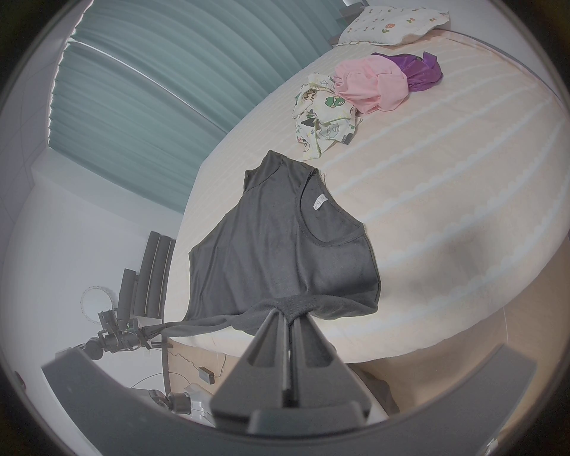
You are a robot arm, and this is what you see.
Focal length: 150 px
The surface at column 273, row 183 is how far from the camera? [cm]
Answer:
about 40.5 cm
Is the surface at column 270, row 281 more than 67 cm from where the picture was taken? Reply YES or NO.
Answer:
NO
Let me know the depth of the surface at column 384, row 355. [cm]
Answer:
about 14.5 cm
